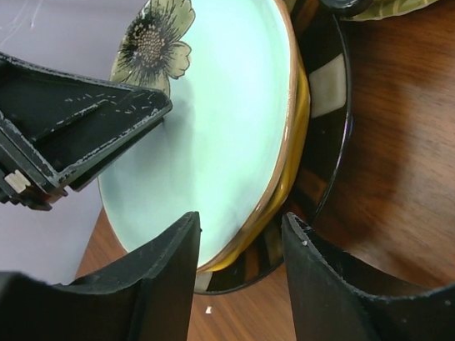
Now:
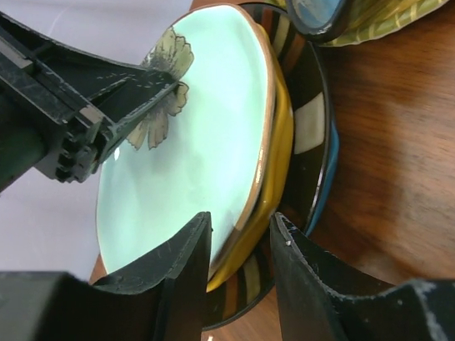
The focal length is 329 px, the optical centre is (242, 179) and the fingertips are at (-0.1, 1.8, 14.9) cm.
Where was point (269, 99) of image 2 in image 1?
[290, 75]
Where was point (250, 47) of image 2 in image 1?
[267, 14]
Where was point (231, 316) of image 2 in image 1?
[230, 288]
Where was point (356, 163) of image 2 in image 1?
[366, 145]
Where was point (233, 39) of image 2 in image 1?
[245, 1]
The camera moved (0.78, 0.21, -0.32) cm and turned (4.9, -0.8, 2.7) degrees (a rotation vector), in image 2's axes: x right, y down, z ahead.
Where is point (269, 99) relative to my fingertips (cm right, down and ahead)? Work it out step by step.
Match in image 1: (290, 75)
Lens distortion: small
Corrected for the turn = (290, 75) rotated by (-4.9, 0.8, -2.7) degrees = (289, 103)
Shift in x = 289 - 269 = 20 px
Pixels from centre = 289 - 242 = 47 px
Depth = (focal length × move right - pixels from centre × move ahead) / shift = (329 × 0.78 - 47 × (-0.32)) / 20 = (256.62 - (-15.04)) / 20 = 271.66 / 20 = 13.6 cm
Right of the camera = (x - centre x) × depth / focal length = (269 - 242) × 13.6 / 329 = 1.1 cm
Down from the camera = (y - centre y) × depth / focal length = (99 - 179) × 13.6 / 329 = -3.3 cm
Offset = (right, down, depth) - fingertips = (1.1, -3.3, 13.6) - (-0.1, 1.8, 14.9) = (1.2, -5.1, -1.3) cm
If I closed now, would that point be between the fingertips? no
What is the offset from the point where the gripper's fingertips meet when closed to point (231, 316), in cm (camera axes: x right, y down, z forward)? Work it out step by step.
Match in image 1: (230, 288)
Lens distortion: too large to triangulate
Depth ≈ 18.3 cm
Right of the camera = (x - centre x) × depth / focal length = (231 - 242) × 18.3 / 329 = -0.6 cm
Down from the camera = (y - centre y) × depth / focal length = (316 - 179) × 18.3 / 329 = 7.6 cm
Offset = (right, down, depth) - fingertips = (-0.6, 7.6, 18.3) - (-0.1, 1.8, 14.9) = (-0.5, 5.8, 3.4) cm
If I closed now, would that point be between the fingertips? no
